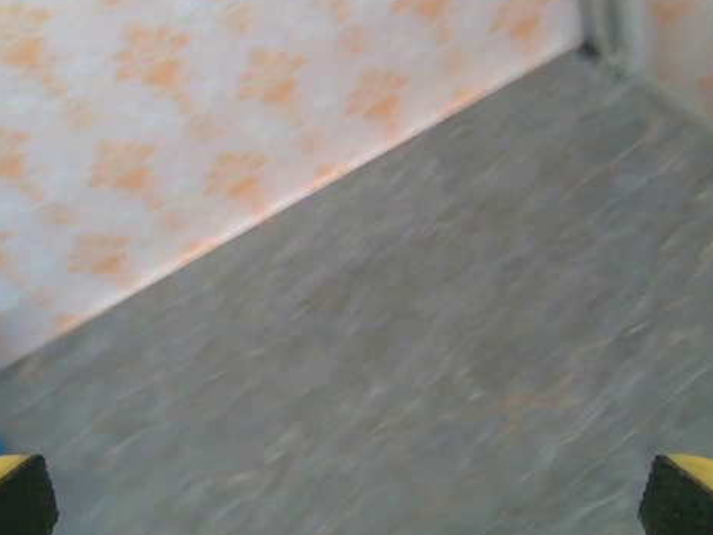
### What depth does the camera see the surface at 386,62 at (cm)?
The surface at 386,62 sits about 50.2 centimeters away.

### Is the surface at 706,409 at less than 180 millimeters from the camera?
No.

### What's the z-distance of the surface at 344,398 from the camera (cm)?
Somewhere near 38.8 centimeters.

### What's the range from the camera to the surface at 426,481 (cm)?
It's 33.5 centimeters away.

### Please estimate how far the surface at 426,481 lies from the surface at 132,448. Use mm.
I get 221 millimeters.

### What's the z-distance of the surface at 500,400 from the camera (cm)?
About 34.8 centimeters.

